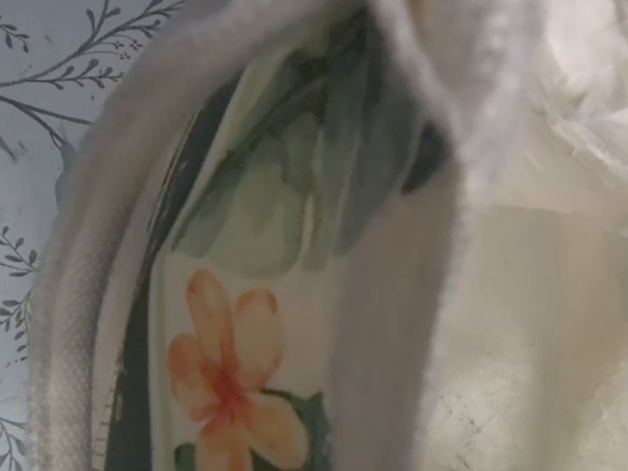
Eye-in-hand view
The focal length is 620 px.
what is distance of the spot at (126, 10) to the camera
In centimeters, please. approx. 31.4 cm
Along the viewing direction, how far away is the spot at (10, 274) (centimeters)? approx. 27.4 cm
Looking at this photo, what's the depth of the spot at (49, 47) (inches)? approx. 11.8 in
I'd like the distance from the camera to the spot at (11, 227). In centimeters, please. approx. 27.8 cm
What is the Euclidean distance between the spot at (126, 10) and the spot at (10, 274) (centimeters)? approx. 12.9 cm
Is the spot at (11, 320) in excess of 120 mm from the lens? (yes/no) yes
